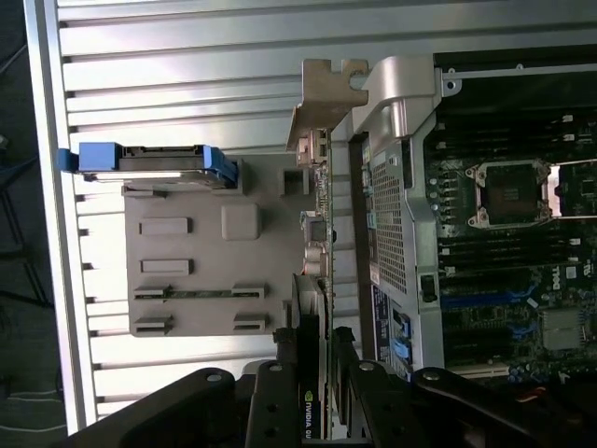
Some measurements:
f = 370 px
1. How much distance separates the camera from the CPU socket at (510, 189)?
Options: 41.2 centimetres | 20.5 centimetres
41.2 centimetres
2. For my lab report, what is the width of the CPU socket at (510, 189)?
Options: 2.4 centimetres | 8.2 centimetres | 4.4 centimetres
8.2 centimetres
